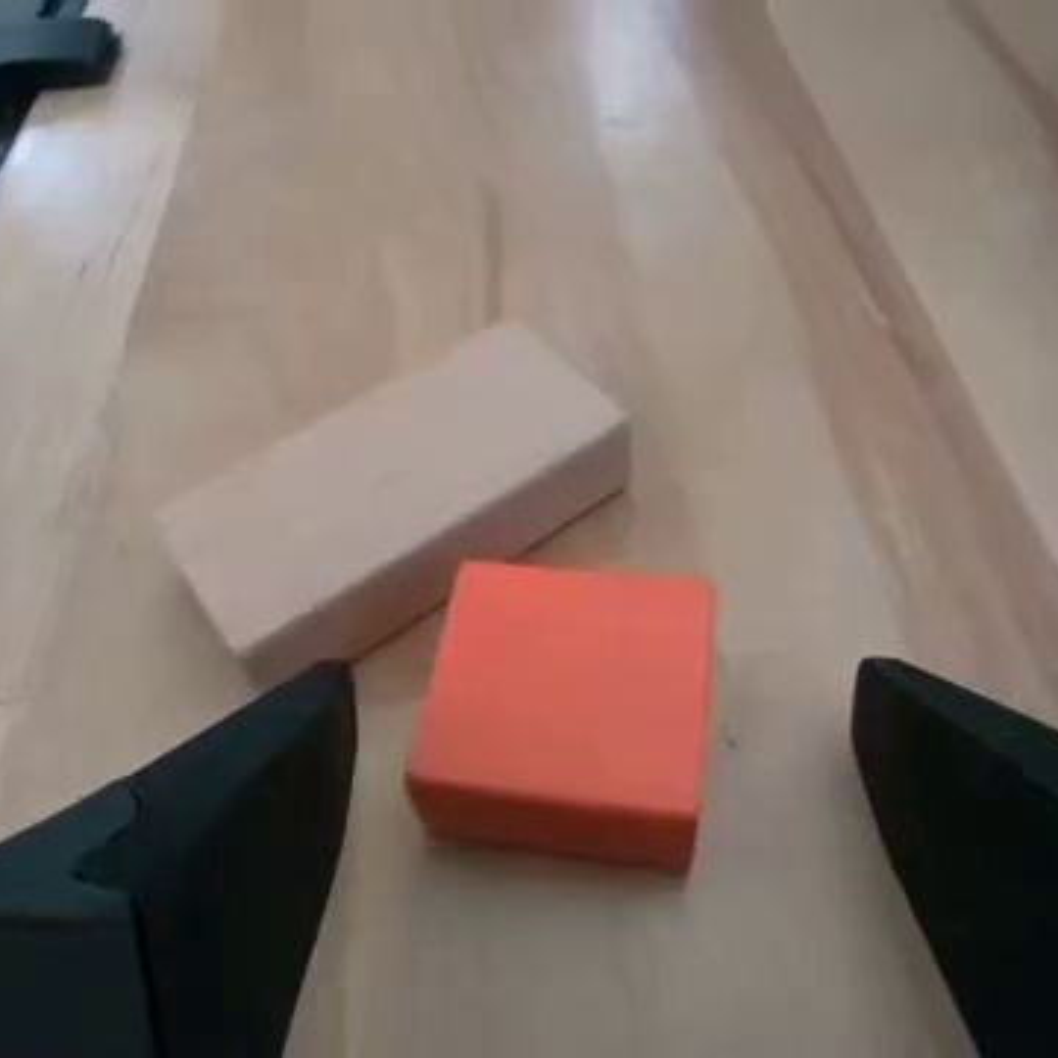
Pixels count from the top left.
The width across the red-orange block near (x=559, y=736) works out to 3.1 centimeters.
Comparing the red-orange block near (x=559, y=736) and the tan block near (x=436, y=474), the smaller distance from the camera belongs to the red-orange block.
